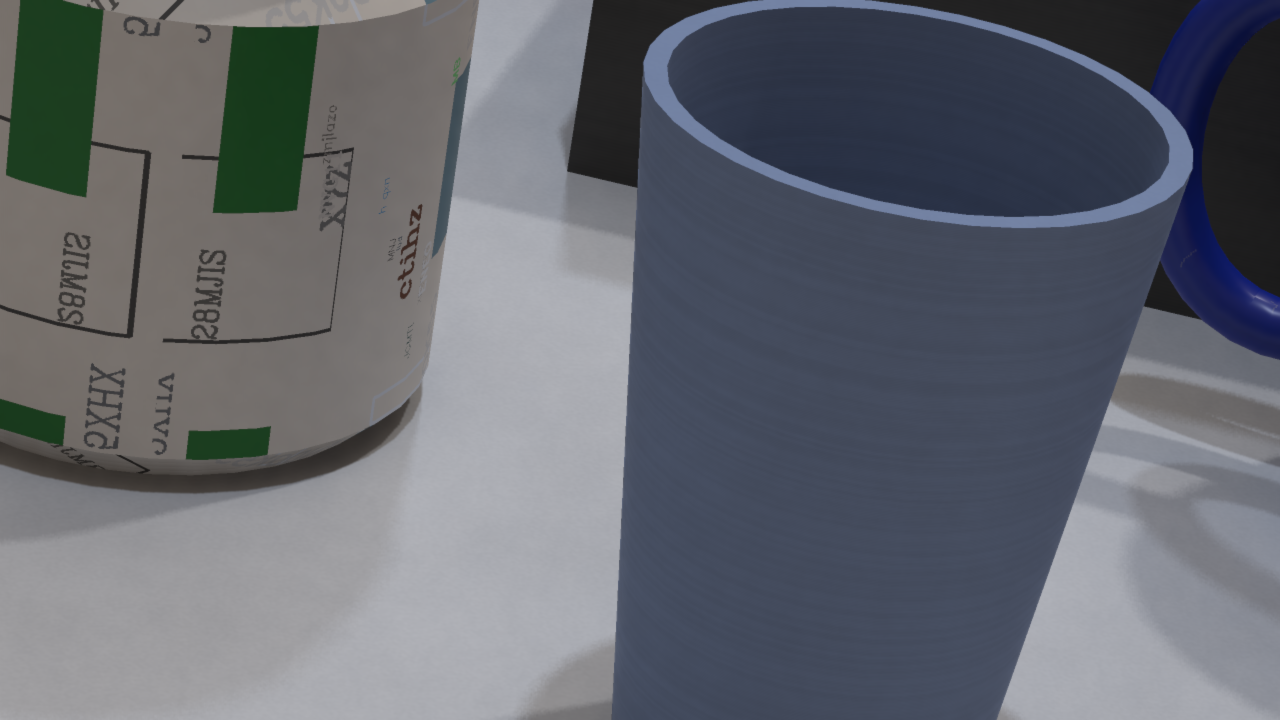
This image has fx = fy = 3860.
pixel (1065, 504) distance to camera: 49.2 cm
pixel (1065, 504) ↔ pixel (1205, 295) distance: 14.0 cm
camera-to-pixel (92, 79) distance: 54.2 cm
